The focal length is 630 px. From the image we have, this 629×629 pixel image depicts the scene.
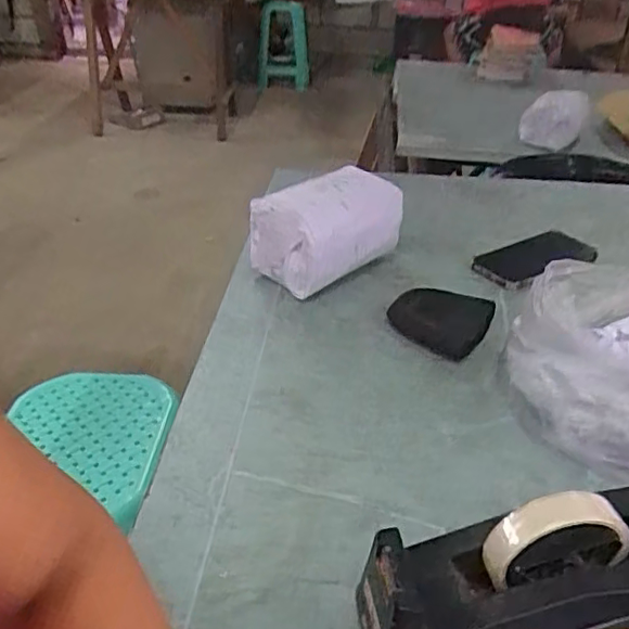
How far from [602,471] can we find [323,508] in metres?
0.242

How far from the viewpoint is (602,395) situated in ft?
1.791

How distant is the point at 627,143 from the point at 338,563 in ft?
5.609

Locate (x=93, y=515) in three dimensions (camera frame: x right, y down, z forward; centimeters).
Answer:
(-11.1, 10.1, 31.8)

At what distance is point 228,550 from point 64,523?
0.690ft

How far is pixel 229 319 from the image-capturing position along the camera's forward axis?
0.790 meters

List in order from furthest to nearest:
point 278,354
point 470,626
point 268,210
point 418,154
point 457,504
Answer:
point 418,154
point 268,210
point 278,354
point 457,504
point 470,626

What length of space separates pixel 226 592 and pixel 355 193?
1.661 feet

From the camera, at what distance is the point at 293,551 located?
49.2 cm

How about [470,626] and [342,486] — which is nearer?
[470,626]

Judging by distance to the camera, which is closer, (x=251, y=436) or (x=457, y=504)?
(x=457, y=504)

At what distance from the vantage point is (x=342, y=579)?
470mm

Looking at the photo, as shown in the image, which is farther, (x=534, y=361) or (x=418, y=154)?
(x=418, y=154)

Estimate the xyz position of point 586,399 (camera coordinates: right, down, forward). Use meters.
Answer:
(0.238, 0.074, 0.553)

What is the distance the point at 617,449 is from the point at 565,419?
1.91 inches

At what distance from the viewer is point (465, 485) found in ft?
1.767

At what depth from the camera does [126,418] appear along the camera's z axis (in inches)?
38.53

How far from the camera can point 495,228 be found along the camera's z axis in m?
1.020

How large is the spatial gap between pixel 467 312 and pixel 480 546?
14.44 inches

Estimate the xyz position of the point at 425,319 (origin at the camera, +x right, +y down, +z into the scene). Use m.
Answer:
(0.129, 0.006, 0.732)

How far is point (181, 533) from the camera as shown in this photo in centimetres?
50.4

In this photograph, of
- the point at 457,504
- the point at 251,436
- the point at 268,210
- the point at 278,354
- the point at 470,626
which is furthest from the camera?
the point at 268,210

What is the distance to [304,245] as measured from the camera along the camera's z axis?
29.83 inches
